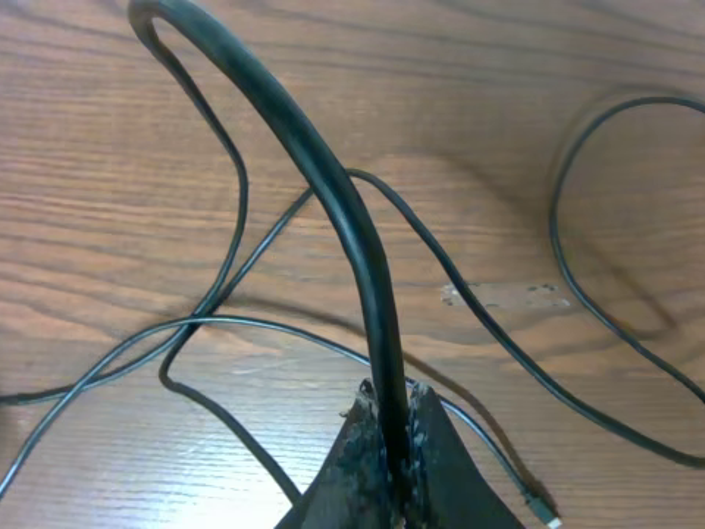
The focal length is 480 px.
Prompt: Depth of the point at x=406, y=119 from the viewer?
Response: Roughly 12.6 in.

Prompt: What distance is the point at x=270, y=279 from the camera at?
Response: Roughly 12.3 in.

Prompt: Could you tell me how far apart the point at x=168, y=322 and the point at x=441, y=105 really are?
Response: Roughly 9.0 in.

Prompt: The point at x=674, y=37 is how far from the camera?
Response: Roughly 12.3 in.

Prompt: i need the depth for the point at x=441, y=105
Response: Roughly 12.6 in.

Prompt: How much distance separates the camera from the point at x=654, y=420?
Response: Roughly 11.0 in.

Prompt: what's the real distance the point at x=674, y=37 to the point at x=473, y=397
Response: Roughly 11.2 in.

